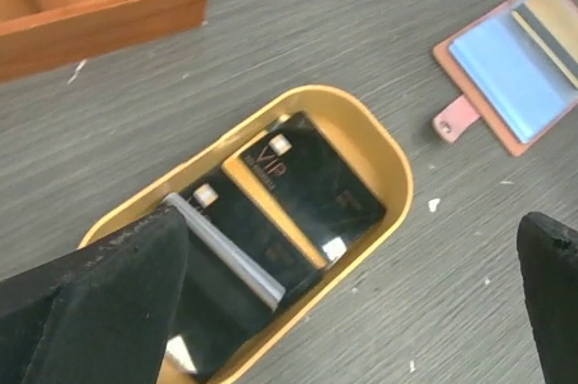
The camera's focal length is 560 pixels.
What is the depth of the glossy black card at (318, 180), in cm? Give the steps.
Actual span ≈ 4.9 cm
Endpoints: (284, 209), (343, 160)
Apparent span = √((343 - 284)² + (209 - 160)²) = 77 px
Distance = focal length × actual span / apparent span = 560 × 4.9 / 77 = 35.6 cm
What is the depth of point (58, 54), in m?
0.32
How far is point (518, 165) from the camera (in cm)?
41.5
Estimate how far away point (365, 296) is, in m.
0.34
